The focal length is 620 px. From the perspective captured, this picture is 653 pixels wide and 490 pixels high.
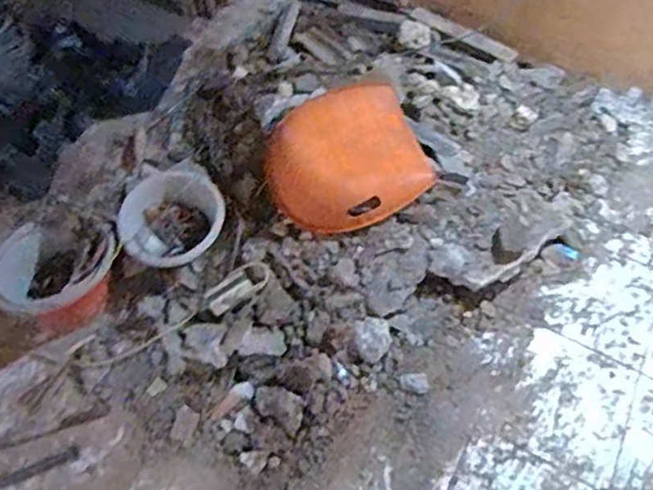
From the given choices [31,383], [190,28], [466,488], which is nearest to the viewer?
[466,488]

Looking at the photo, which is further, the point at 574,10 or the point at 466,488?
the point at 574,10

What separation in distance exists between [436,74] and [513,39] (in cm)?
49.5

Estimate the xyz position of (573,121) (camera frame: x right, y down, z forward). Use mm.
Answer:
(792, -398, 1917)

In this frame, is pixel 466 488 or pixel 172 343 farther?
pixel 172 343

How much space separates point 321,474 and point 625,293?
91.3 cm

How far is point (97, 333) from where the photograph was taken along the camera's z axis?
160.9cm

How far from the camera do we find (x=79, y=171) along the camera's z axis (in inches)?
76.19

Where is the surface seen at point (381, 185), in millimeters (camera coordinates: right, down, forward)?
(141, -154, 1550)

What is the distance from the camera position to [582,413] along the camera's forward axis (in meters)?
1.494

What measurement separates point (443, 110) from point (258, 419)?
1.003 meters

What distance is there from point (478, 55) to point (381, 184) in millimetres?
783

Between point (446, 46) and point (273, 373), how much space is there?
1.203 m

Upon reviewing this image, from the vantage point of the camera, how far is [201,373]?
5.031ft

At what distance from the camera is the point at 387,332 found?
5.053 ft

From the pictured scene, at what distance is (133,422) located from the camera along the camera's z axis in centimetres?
151.9

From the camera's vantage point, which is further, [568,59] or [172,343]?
[568,59]

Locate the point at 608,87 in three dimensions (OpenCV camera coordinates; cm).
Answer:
(96.1, -53.7, 201.6)

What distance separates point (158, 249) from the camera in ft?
5.544

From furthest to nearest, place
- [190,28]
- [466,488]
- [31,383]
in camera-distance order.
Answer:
1. [190,28]
2. [31,383]
3. [466,488]

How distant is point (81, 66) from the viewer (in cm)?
200.7

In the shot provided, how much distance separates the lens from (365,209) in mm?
1553

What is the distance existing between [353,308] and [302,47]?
1074mm
